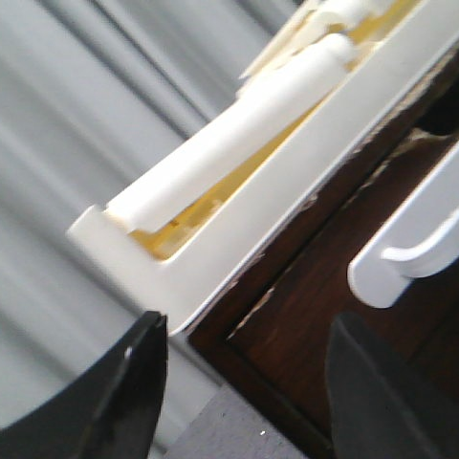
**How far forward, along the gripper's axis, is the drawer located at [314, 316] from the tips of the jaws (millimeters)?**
~93 mm

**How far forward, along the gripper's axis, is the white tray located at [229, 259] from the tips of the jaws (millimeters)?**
~102 mm

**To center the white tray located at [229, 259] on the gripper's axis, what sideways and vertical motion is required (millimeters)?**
7 mm to the left, 28 mm down

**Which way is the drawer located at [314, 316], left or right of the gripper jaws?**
right

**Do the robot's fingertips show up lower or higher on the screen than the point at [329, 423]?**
higher

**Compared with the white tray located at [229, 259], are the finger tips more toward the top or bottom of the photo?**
bottom

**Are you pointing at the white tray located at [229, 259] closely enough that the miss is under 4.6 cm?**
yes

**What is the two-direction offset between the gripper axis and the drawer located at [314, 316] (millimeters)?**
33 mm to the right, 53 mm down

